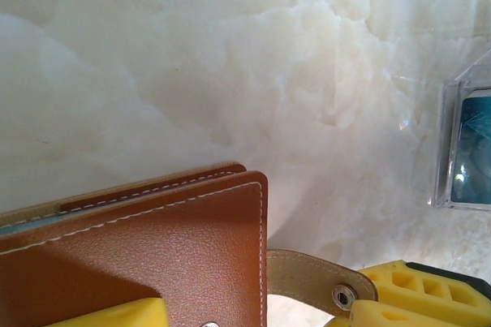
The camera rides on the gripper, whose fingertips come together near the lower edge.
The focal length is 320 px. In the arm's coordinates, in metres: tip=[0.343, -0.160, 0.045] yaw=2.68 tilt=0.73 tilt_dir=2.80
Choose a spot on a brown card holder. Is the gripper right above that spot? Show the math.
Brown card holder: pixel (181, 238)
Spot straight below the gripper: (225, 288)
Error right in the image ≈ -0.013 m
Error up in the image ≈ 0.022 m
Image right, in the arm's axes = (cos(yaw), sin(yaw)) = (cos(2.68), sin(2.68)) = (-0.895, 0.445)
Image up, in the arm's axes = (-sin(yaw), cos(yaw)) = (-0.445, -0.895)
Move = error right * image right + error up * image up = -0.013 * (-0.895, 0.445) + 0.022 * (-0.445, -0.895) = (0.002, -0.025) m
Target = tip + move = (0.343, -0.160) + (0.002, -0.025) = (0.345, -0.185) m
Length of the move = sqrt(0.002^2 + (-0.025)^2) = 0.025 m
Lined up (within 0.02 m)? 0.025 >= 0.02, so no
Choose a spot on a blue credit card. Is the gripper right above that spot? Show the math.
Blue credit card: pixel (485, 174)
Spot straight below the gripper: (225, 288)
Error right in the image ≈ 0.218 m
Error up in the image ≈ -0.001 m
Image right, in the arm's axes = (cos(yaw), sin(yaw)) = (cos(2.68), sin(2.68)) = (-0.895, 0.445)
Image up, in the arm's axes = (-sin(yaw), cos(yaw)) = (-0.445, -0.895)
Move = error right * image right + error up * image up = 0.218 * (-0.895, 0.445) + (-0.001) * (-0.445, -0.895) = (-0.195, 0.098) m
Target = tip + move = (0.343, -0.160) + (-0.195, 0.098) = (0.148, -0.062) m
Length of the move = sqrt((-0.195)^2 + 0.098^2) = 0.218 m
Lined up (within 0.02 m)? 0.218 >= 0.02, so no
